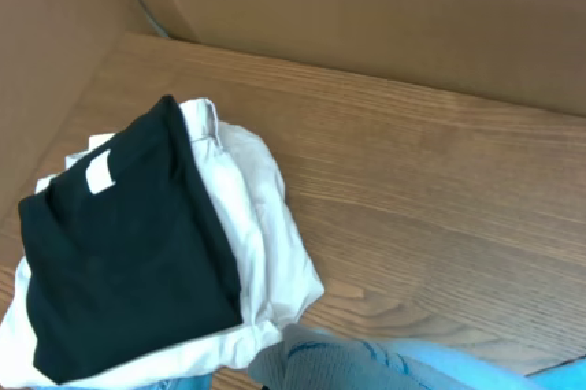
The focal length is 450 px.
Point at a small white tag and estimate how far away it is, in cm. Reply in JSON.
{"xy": [100, 179], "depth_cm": 39.3}
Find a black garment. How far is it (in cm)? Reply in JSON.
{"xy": [133, 285], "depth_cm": 37.3}
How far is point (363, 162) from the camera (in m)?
0.501
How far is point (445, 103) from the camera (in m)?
0.506
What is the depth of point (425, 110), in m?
0.509
